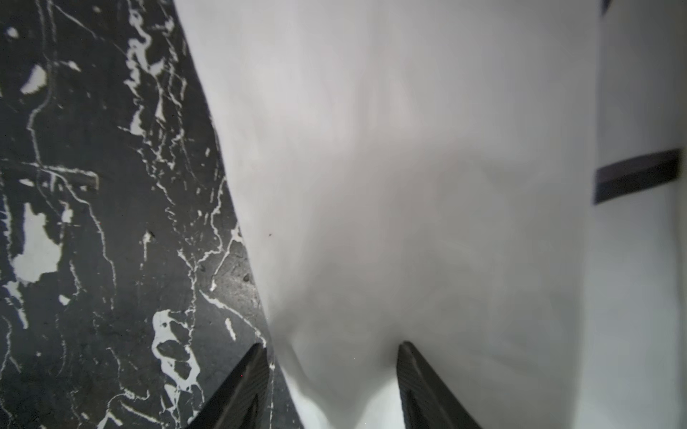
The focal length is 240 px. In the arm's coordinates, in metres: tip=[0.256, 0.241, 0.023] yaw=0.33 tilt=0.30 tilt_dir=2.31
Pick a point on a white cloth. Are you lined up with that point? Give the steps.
White cloth: pixel (408, 186)
Where the gripper would land: (334, 352)
Offset right in the picture ≈ 0.025 m
Offset up in the picture ≈ 0.061 m
Picture right, in the arm's axes = (cos(yaw), sin(yaw)) = (cos(0.33), sin(0.33)) = (0.946, 0.324)
Picture up, in the arm's axes = (-sin(yaw), cos(yaw)) = (-0.324, 0.946)
Move = offset right × picture right + offset up × picture up = 0.025 × (0.946, 0.324) + 0.061 × (-0.324, 0.946) = (0.004, 0.066) m
Target = tip + move = (0.256, 0.241) + (0.004, 0.066) = (0.260, 0.307) m
Distance to move = √(0.004² + 0.066²) = 0.066 m
Lined up (within 0.02 m)? 0.066 ≥ 0.02, so no
